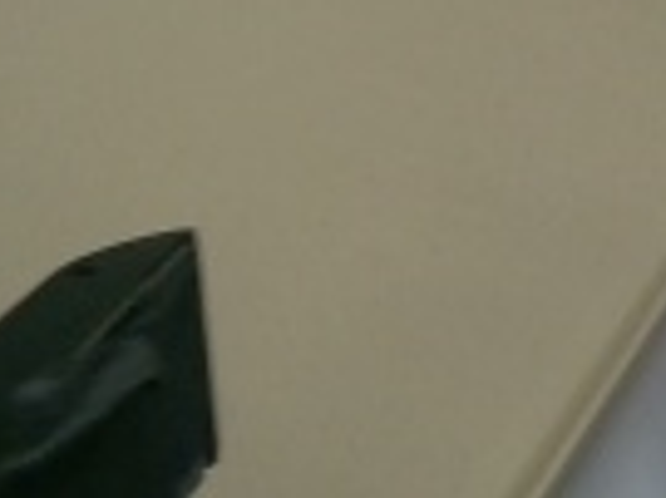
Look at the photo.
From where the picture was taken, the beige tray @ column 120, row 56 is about 0.295 meters away.
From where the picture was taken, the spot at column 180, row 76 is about 0.285 meters away.
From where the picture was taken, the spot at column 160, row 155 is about 0.269 meters away.
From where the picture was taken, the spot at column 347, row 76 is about 0.273 meters away.
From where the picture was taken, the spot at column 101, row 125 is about 0.280 meters away.
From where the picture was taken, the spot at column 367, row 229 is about 0.242 meters away.
